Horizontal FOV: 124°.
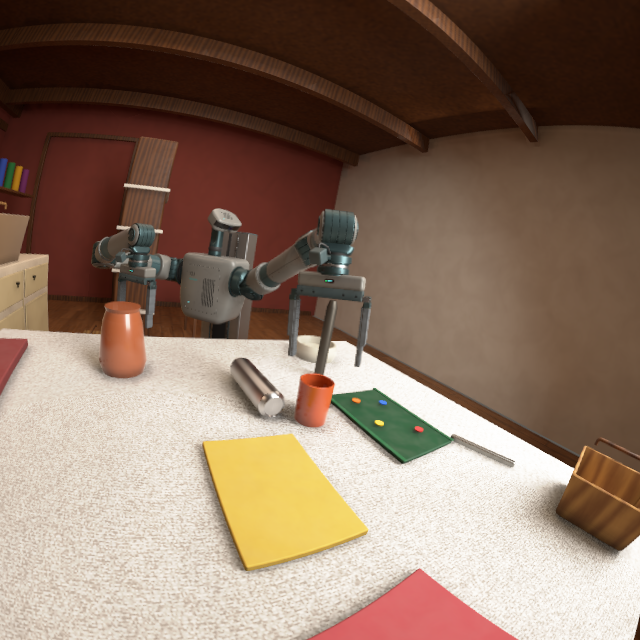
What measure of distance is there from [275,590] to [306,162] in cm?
565.9

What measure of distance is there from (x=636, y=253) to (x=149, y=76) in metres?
5.561

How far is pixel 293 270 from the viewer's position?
38.02 inches

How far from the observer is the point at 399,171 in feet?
13.170

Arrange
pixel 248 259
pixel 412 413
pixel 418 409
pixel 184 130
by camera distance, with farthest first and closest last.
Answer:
1. pixel 184 130
2. pixel 248 259
3. pixel 418 409
4. pixel 412 413

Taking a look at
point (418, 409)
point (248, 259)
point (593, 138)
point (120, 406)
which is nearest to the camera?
point (120, 406)

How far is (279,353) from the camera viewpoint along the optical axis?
1.040 m

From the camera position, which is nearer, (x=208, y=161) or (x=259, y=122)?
(x=259, y=122)

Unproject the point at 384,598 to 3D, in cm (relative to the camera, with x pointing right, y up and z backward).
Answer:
(7.4, -31.8, -22.5)

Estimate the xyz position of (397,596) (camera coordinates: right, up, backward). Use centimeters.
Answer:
(9.0, -32.0, -22.7)

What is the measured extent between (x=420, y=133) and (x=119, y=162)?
4404mm

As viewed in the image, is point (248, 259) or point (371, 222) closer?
point (248, 259)

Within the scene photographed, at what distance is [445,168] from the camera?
3301 mm

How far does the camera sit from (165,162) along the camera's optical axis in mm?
2439

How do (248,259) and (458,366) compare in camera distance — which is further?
(458,366)

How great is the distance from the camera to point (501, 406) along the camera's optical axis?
262.7 centimetres

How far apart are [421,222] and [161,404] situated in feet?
12.687

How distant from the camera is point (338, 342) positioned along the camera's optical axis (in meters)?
1.330

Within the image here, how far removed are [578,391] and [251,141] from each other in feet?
18.457

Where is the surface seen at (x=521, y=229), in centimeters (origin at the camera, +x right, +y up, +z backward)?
(210.8, 94.7, -249.4)

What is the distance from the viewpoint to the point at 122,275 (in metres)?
0.761

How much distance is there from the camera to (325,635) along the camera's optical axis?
174 millimetres

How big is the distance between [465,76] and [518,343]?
2.689 meters
